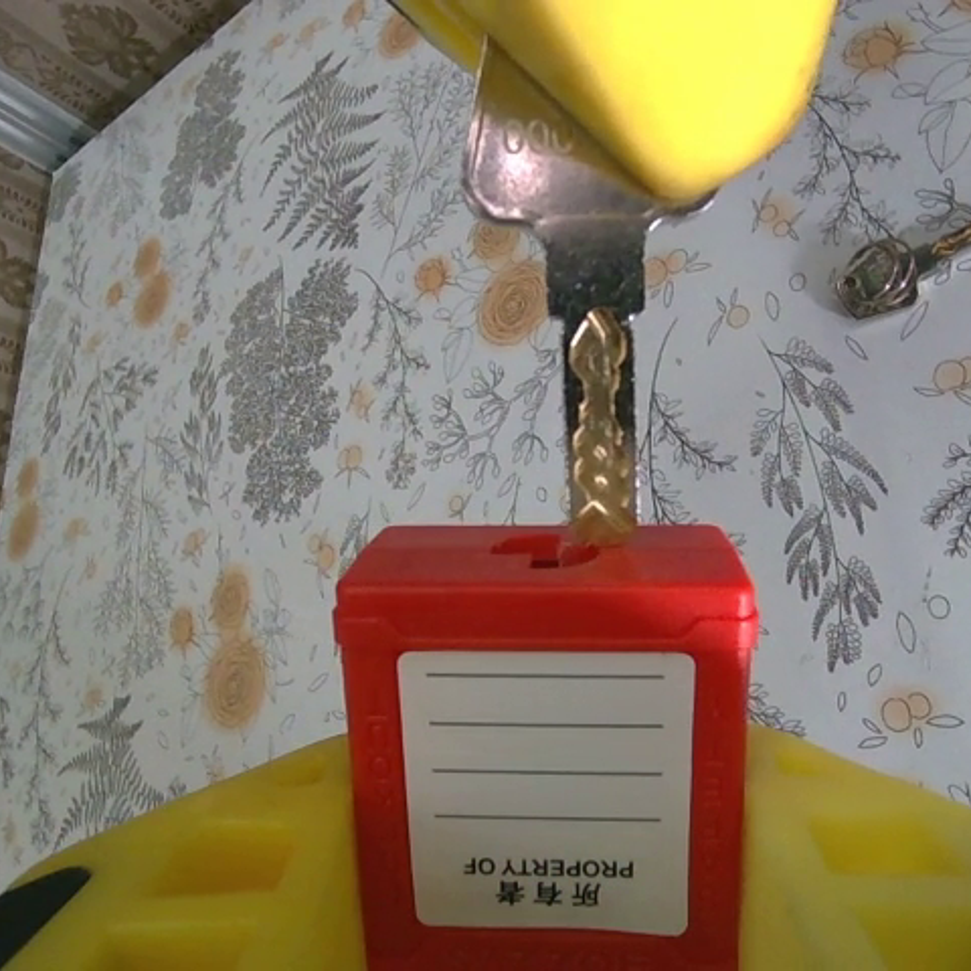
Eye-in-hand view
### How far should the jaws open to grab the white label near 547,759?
26 millimeters

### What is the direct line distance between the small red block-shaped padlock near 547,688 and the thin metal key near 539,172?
47 millimeters

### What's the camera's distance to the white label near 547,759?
72 millimeters

